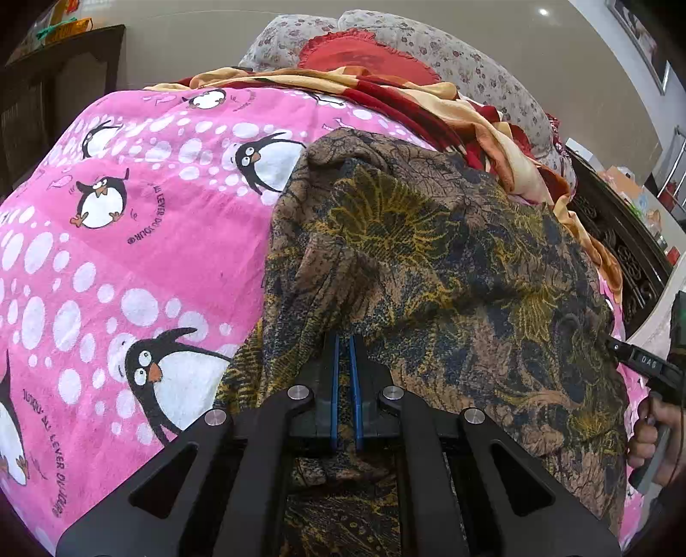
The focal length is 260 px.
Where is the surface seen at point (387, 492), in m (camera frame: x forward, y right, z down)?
(0.081, 0.020, 0.087)

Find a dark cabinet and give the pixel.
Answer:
(56, 86)

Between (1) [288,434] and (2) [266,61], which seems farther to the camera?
(2) [266,61]

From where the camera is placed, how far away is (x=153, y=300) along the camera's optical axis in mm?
93

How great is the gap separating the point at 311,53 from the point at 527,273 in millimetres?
720

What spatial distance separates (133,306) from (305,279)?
78 mm

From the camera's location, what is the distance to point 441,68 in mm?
565

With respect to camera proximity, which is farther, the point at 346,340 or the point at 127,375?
the point at 346,340

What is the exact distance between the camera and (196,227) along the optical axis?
0.122 m

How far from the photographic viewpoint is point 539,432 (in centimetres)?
10.4

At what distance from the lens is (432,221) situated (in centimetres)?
14.8

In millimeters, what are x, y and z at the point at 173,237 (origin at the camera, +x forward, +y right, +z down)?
(113, -84, -22)

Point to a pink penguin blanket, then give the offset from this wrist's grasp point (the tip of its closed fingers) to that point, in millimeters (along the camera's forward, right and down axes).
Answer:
(129, 257), offset (-35, -99, -46)

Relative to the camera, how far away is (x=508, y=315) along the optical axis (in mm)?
147

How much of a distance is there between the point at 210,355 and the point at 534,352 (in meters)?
0.191

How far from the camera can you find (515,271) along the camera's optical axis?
160 mm

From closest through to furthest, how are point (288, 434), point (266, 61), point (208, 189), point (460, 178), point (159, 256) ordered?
point (288, 434) → point (159, 256) → point (208, 189) → point (460, 178) → point (266, 61)

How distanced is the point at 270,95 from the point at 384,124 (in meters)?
0.109

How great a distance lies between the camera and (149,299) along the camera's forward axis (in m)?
0.092
